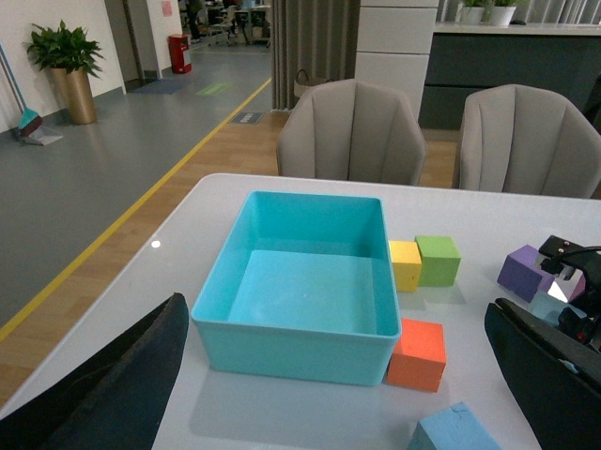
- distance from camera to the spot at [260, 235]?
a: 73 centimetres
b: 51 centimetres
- a
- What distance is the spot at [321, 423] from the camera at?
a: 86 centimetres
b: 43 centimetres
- b
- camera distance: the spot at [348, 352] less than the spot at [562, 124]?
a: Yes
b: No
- a
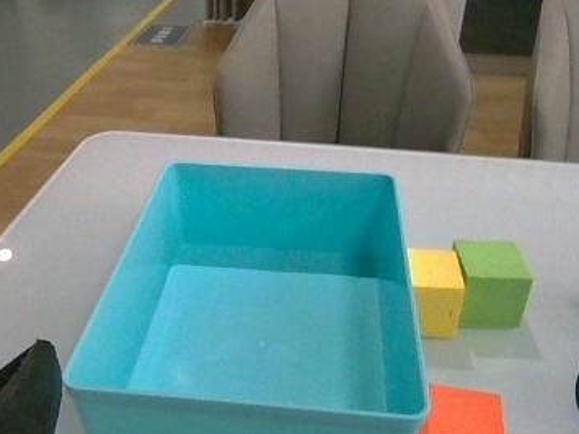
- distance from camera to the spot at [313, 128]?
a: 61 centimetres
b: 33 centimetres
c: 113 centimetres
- c
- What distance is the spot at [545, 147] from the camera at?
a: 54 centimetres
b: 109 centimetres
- b
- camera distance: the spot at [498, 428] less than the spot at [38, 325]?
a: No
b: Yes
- b
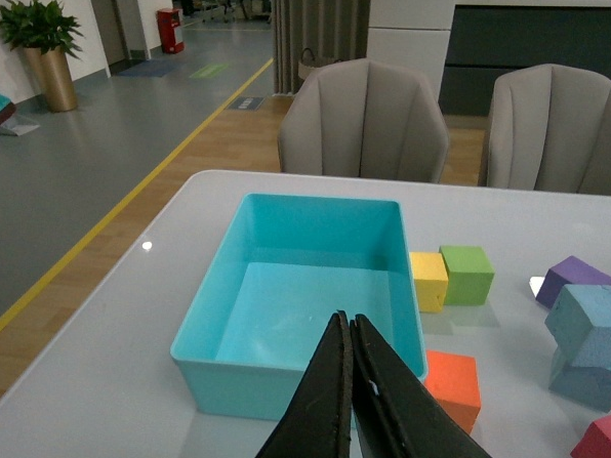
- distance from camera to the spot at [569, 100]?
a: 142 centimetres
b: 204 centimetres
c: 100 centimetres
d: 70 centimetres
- c
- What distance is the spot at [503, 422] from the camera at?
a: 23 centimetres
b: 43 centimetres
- b
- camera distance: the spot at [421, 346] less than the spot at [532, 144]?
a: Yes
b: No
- a
